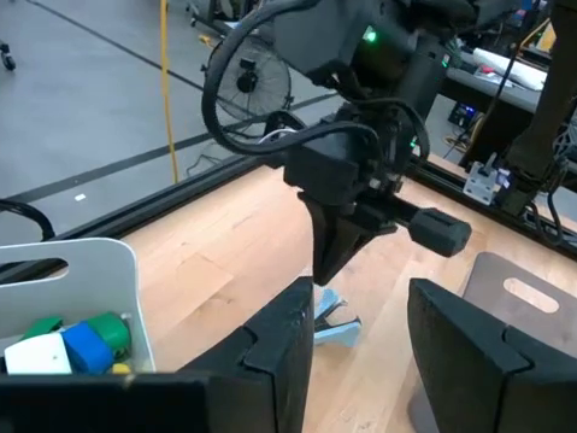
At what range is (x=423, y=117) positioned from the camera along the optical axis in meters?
0.272

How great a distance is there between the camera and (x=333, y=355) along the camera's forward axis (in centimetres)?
34.7

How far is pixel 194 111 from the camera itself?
276.3 cm

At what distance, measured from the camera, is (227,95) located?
2.617 meters

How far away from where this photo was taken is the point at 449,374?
0.249 ft

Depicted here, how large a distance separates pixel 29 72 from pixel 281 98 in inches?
62.13

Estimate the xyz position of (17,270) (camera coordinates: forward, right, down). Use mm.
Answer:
(323, -212, 43)

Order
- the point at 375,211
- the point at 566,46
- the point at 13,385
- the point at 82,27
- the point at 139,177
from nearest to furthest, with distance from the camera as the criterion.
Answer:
the point at 13,385
the point at 375,211
the point at 566,46
the point at 139,177
the point at 82,27

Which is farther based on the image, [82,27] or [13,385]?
[82,27]

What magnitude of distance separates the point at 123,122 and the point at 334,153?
7.943 ft

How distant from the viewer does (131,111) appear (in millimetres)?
2526

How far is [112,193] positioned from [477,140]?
1537 mm

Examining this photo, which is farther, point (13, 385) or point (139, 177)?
point (139, 177)

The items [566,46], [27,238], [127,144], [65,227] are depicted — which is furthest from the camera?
[127,144]

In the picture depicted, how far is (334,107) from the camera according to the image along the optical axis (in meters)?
3.468

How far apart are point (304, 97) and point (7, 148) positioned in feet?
7.314

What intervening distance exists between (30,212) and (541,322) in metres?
1.380

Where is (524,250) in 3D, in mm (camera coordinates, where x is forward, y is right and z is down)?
(590, 377, 54)

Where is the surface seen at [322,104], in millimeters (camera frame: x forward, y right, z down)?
(3470, 306, -996)

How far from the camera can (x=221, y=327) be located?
13.56 inches

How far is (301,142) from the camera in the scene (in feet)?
0.796

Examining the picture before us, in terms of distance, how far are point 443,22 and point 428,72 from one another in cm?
3.2

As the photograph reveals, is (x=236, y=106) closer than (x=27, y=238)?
No
